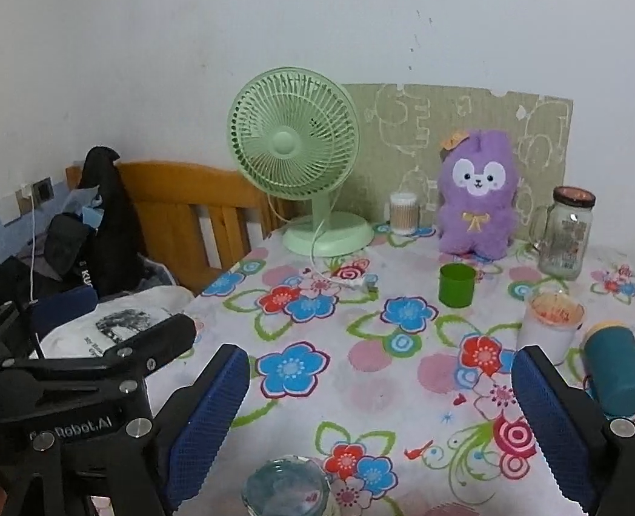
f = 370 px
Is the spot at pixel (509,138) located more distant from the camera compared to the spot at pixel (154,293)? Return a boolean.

false

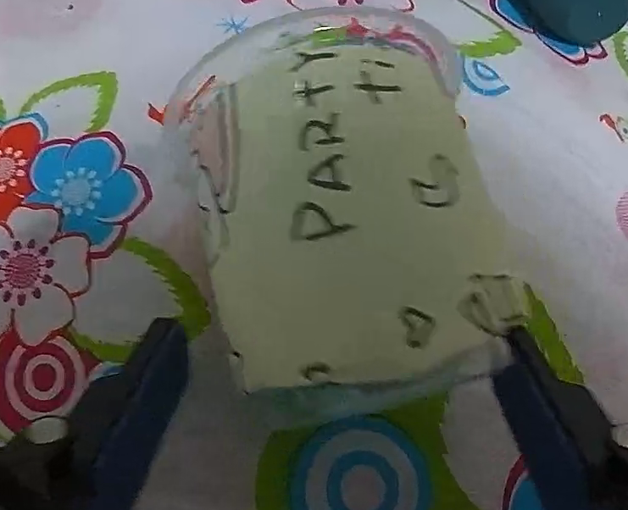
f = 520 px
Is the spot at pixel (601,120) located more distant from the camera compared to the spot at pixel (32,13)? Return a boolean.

true

